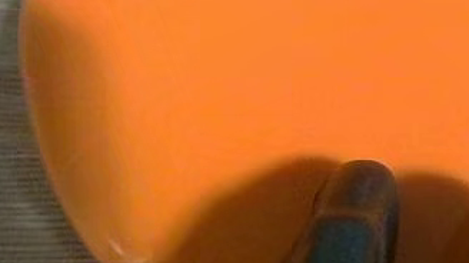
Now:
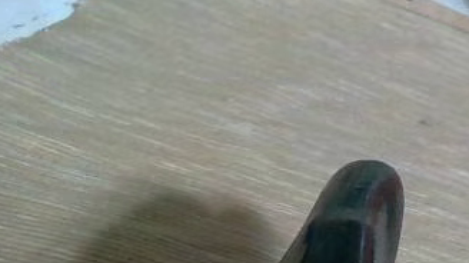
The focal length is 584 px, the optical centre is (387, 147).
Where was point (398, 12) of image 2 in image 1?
out of view
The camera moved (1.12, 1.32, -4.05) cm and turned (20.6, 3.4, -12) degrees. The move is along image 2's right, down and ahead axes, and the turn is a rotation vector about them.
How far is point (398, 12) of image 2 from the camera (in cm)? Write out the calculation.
Same point in image 1: out of view, so can't triangulate
Depth ≈ 35.1 cm
